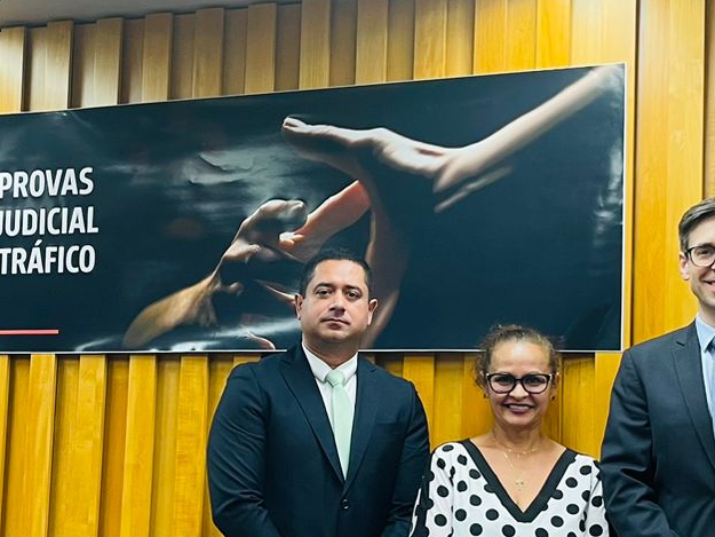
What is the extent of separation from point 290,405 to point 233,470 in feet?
0.86

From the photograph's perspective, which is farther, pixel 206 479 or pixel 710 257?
pixel 206 479

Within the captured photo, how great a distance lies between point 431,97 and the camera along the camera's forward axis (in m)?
4.60

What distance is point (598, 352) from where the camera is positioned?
4243 millimetres

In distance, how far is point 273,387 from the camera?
4.13 meters

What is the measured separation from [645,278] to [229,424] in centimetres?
135

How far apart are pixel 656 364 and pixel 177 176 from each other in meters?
1.94

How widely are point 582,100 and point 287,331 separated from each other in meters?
1.24

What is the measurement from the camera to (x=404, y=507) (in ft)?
13.2

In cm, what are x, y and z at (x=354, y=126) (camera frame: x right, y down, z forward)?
(-1, -48, 468)

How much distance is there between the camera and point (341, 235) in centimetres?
465

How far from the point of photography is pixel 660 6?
14.5 feet

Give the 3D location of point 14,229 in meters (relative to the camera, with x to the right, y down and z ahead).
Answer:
(-1.28, -0.14, 5.12)

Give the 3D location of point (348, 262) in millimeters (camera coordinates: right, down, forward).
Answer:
(-29, -17, 4295)

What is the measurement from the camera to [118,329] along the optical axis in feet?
16.1

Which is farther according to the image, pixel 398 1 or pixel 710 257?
pixel 398 1

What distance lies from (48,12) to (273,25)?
883mm

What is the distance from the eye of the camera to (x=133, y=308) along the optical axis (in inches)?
193

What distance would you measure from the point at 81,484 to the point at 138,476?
24 cm

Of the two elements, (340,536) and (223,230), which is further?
(223,230)

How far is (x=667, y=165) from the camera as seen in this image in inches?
169
